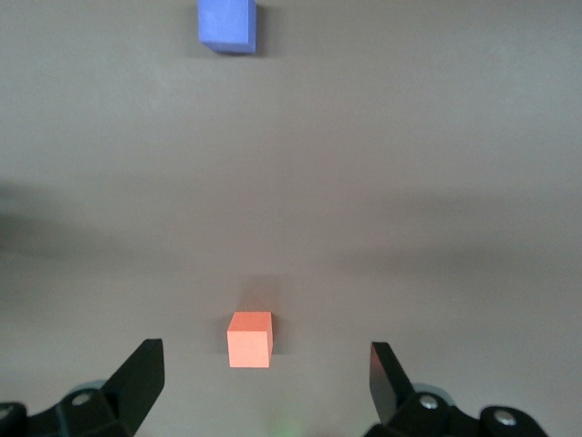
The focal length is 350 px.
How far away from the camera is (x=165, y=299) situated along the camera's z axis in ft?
1.903

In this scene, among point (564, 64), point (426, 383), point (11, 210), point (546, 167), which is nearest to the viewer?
point (564, 64)

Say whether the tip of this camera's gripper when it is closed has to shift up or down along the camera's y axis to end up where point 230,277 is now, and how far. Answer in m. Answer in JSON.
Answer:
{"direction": "down", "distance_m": 0.032}

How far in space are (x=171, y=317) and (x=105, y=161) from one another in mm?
269

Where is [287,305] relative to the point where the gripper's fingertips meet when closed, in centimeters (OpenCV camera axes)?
(0.2, 8.0, 41.1)

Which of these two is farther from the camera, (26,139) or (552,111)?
(26,139)

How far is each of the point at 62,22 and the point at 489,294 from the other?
2.427ft

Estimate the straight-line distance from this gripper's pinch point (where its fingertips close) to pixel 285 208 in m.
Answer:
0.375

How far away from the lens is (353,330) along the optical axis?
0.584 metres

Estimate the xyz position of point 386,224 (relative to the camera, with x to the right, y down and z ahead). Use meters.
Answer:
(0.140, 0.007, 0.532)

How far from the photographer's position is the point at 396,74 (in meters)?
0.474

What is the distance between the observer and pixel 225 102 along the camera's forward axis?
19.36 inches

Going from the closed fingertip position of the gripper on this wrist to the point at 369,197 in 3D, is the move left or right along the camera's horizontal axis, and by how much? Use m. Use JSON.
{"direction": "right", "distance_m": 0.124}

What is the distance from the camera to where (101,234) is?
0.551 m

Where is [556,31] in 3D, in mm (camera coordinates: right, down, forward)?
(342, -245, 455)

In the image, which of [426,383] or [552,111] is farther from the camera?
[426,383]

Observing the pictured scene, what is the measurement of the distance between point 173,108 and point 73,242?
272 mm

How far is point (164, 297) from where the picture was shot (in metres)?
0.578

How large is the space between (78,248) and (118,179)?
137mm

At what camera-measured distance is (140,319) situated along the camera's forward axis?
59.1 cm

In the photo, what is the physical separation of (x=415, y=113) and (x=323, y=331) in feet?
1.209

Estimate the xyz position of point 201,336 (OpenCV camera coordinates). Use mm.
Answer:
(-156, 198, 597)

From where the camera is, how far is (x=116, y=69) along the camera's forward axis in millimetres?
484

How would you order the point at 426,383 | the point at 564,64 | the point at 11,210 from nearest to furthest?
the point at 564,64 < the point at 11,210 < the point at 426,383

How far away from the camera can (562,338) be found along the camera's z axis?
0.576m

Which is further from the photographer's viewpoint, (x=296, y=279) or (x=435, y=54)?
(x=296, y=279)

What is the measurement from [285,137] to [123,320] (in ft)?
1.343
